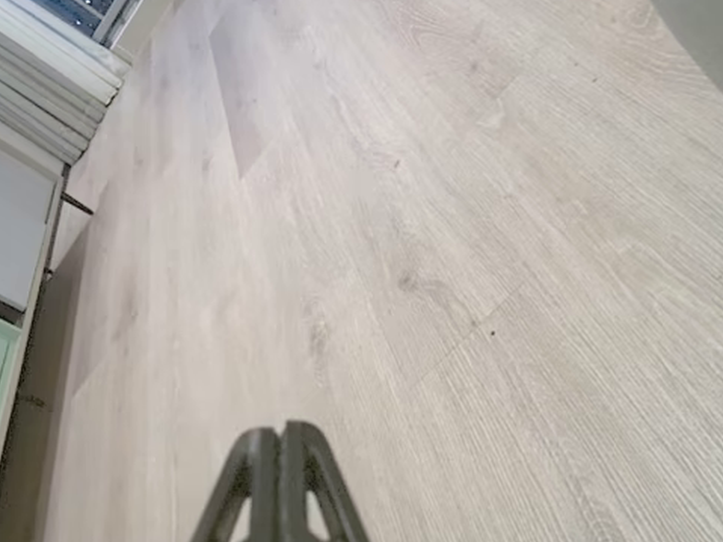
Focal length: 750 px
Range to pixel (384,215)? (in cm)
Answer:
about 112.9 centimetres
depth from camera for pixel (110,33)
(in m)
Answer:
about 3.856 metres
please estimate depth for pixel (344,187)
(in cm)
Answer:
about 127.9 centimetres
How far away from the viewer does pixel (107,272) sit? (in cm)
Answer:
about 220.3 centimetres
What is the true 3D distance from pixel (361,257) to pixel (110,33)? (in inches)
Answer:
about 128.4 inches
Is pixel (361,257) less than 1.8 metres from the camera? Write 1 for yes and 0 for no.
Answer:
1
